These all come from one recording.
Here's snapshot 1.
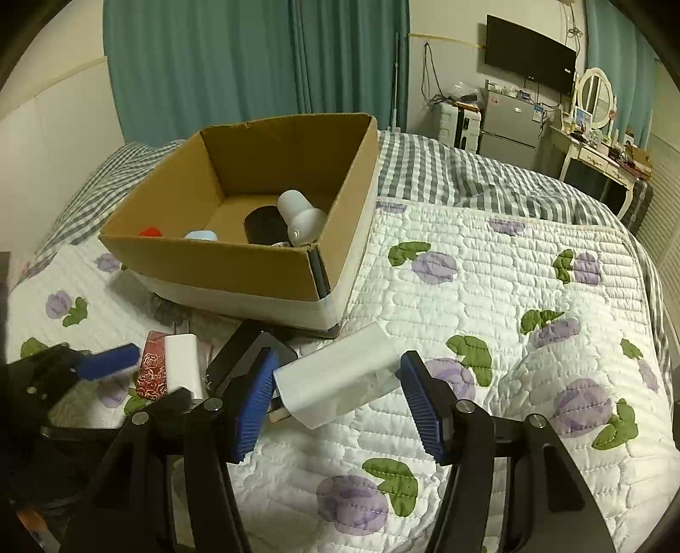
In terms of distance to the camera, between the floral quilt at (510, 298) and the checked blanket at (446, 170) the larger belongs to the checked blanket.
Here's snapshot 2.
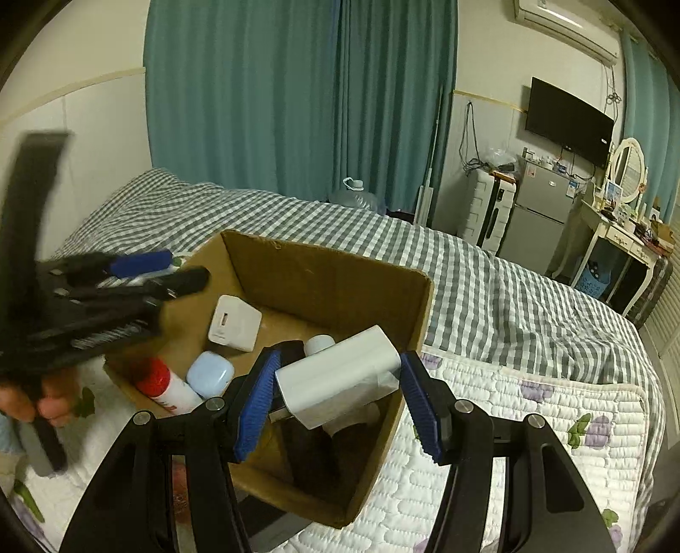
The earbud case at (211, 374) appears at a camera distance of 9.0 inches.
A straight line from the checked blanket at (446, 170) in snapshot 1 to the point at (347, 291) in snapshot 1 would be 11.7 inches long.
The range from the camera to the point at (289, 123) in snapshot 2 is 55.8 inches.
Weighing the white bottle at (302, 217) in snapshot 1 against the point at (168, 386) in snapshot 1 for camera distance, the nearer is the point at (168, 386) in snapshot 1.
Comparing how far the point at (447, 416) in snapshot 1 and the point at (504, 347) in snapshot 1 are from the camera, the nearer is the point at (447, 416) in snapshot 1.
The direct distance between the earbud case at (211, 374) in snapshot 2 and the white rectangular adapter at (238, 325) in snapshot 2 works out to 2.4 inches.
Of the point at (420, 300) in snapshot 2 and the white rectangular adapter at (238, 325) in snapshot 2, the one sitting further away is the white rectangular adapter at (238, 325) in snapshot 2.
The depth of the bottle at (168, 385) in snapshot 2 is 7.0 inches.
